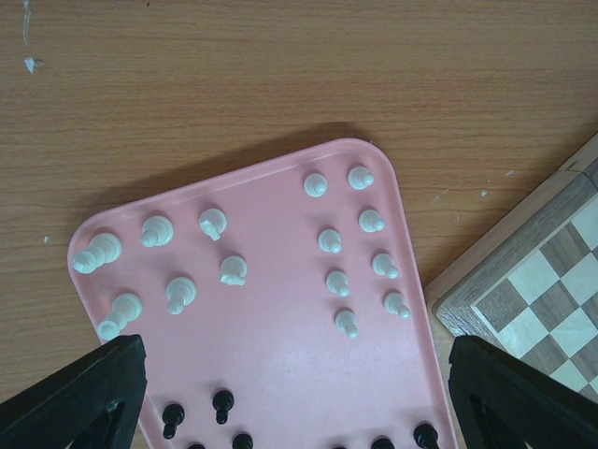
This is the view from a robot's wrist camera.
Q1. In 3D, how far are the fingertips from the white scratch at x=25, y=27? No need to be exact. Spell it out.
A1. Twenty-five centimetres

Q2. In 3D, how far are the fingertips from the pink tray at x=312, y=387? No need to be exact. Spell it out.
A2. Twenty-one centimetres

